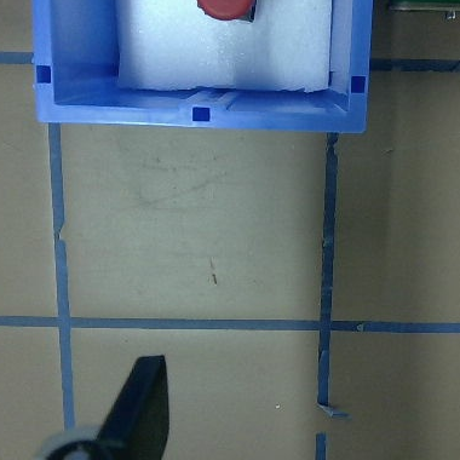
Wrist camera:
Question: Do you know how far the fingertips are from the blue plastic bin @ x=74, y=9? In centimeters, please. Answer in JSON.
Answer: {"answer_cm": 29.4}

